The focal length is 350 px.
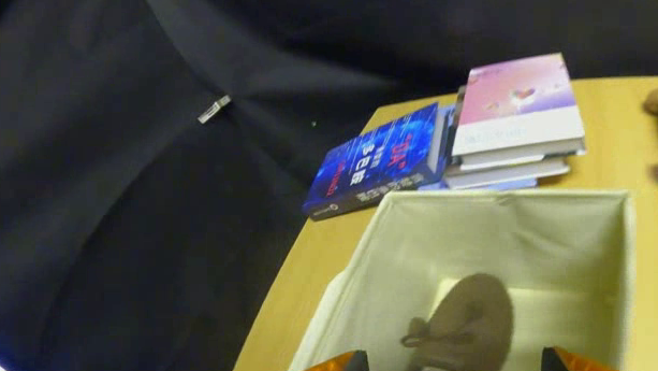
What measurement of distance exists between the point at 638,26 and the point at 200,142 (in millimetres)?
986

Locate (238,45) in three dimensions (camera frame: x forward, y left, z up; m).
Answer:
(0.818, 0.259, 0.398)

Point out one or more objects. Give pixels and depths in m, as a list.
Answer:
- open storage box (587, 212): 0.187 m
- blue book (378, 161): 0.534 m

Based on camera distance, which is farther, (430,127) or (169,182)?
(169,182)

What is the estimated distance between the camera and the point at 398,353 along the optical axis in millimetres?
288

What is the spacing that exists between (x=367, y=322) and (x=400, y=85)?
2.123ft

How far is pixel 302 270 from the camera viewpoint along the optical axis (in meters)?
0.58

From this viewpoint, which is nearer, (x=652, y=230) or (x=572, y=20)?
(x=652, y=230)

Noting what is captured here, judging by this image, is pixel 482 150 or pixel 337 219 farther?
pixel 337 219

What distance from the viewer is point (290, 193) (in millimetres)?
968

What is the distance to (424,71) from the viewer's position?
2.338ft

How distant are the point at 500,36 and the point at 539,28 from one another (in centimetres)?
7.8

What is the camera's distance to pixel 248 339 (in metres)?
0.56

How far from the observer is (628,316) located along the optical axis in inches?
4.36

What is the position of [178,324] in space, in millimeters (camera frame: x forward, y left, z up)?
(775, 414, -366)

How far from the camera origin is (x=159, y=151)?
0.79 metres

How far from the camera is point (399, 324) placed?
296 mm

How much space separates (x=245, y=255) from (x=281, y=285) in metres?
0.33
